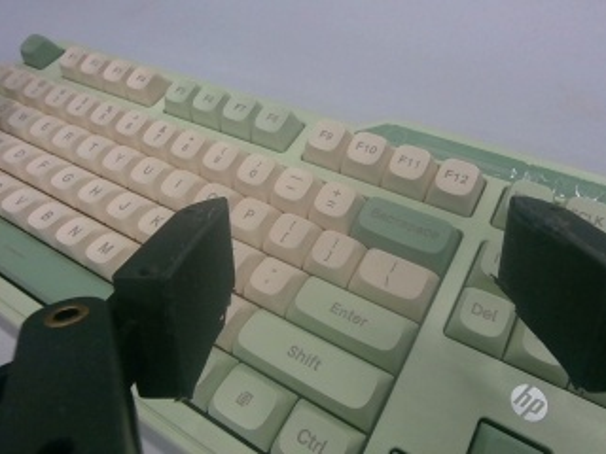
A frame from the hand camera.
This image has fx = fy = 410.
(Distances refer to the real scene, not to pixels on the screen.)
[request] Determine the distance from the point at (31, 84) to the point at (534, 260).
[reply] Somewhere around 267 mm.
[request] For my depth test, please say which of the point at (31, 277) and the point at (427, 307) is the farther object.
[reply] The point at (31, 277) lies farther out.
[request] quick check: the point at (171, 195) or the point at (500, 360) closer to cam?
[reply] It looks like the point at (500, 360) is nearer.
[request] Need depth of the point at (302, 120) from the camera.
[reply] It's 194 mm away.
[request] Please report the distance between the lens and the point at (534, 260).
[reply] It's about 82 mm away.
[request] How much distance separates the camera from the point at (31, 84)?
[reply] Close to 240 mm.
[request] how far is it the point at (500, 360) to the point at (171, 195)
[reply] ~138 mm
